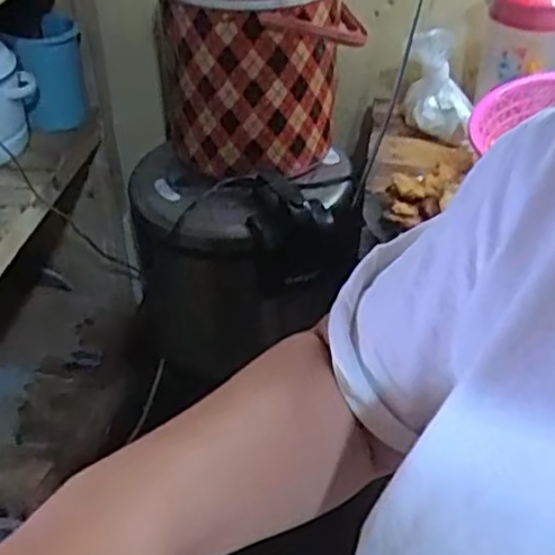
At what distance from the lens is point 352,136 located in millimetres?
1452

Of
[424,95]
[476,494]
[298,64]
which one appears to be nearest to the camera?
[476,494]

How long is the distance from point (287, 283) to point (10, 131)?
20.33 inches

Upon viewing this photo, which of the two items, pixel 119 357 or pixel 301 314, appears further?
pixel 119 357

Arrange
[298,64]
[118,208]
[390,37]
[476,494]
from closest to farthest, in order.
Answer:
[476,494] → [298,64] → [390,37] → [118,208]

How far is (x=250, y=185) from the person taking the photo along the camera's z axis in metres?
1.15

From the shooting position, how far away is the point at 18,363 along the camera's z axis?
60.37 inches

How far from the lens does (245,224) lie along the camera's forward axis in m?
1.12

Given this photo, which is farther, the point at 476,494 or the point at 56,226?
the point at 56,226

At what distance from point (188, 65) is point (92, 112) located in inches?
15.81

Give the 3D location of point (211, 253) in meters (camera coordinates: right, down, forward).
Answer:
(-0.097, -0.035, 1.107)

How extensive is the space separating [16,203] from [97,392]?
428mm

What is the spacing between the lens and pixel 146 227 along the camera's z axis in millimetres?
1112

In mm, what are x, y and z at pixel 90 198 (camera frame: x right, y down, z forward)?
(-414, -175, 1669)

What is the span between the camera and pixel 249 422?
1.124 ft

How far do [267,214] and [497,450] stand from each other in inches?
35.31

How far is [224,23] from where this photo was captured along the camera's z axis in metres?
1.05

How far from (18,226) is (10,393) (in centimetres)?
42.6

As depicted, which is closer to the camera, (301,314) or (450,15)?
(301,314)

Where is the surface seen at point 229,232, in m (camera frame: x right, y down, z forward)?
(-0.072, -0.067, 1.117)

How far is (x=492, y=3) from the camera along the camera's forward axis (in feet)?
3.89

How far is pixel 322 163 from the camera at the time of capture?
1273 mm

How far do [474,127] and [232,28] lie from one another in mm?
381
